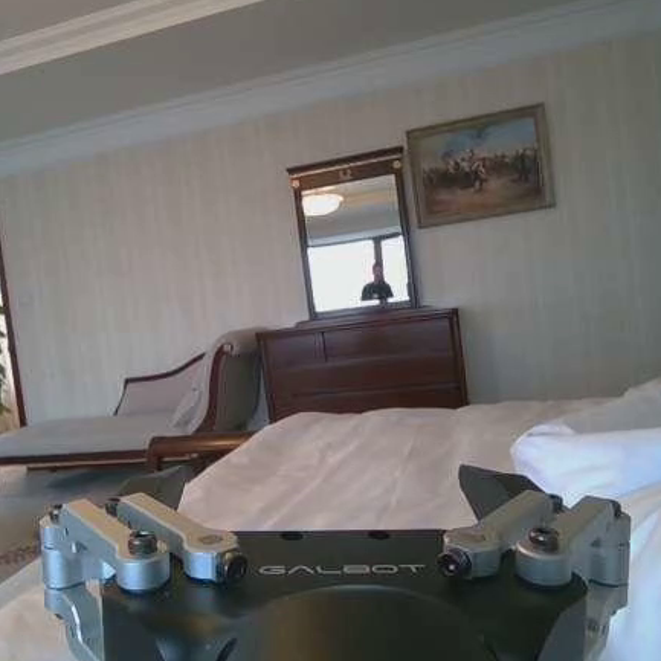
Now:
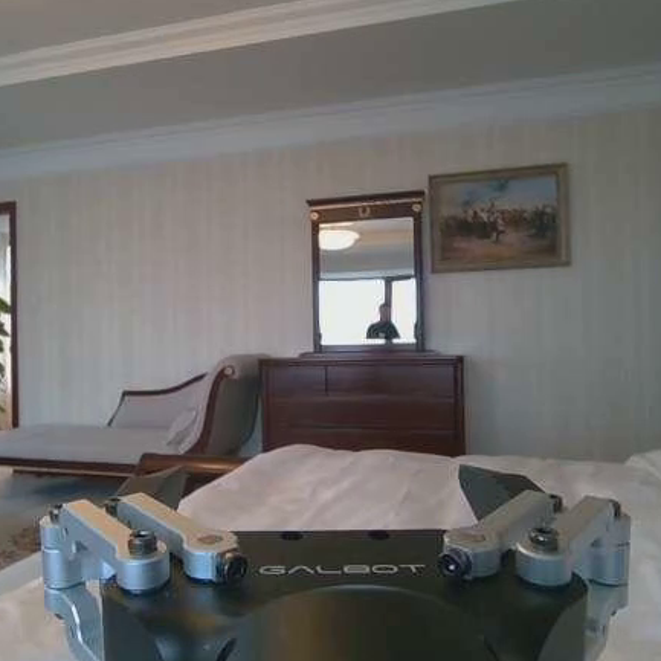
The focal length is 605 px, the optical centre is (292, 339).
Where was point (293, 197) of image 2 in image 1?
[273, 167]
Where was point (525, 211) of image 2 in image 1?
[506, 156]
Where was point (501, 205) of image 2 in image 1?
[481, 153]
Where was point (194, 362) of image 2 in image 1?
[192, 343]
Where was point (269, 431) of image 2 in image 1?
[274, 402]
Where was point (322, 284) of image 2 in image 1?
[311, 251]
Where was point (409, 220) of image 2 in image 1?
[391, 178]
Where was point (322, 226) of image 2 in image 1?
[305, 193]
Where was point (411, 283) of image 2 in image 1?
[399, 240]
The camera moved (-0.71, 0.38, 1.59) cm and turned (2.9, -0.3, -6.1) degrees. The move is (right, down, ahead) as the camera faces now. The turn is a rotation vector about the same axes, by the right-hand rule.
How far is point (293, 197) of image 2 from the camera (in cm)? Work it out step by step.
Match in image 1: (273, 167)
Lens distortion: small
Corrected for the turn = (273, 167) rotated by (-2.9, 0.3, 6.1) degrees = (293, 199)
Parallax in y = 199 - 197 = 2 px, too small to triangulate
Estimated depth ~ 389.3 cm
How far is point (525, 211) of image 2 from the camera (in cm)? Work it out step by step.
Match in image 1: (506, 156)
Lens distortion: small
Corrected for the turn = (506, 156) rotated by (-2.9, 0.3, 6.1) degrees = (523, 212)
Parallax in x = 523 - 525 = -2 px, too small to triangulate
Estimated depth ~ 352.1 cm
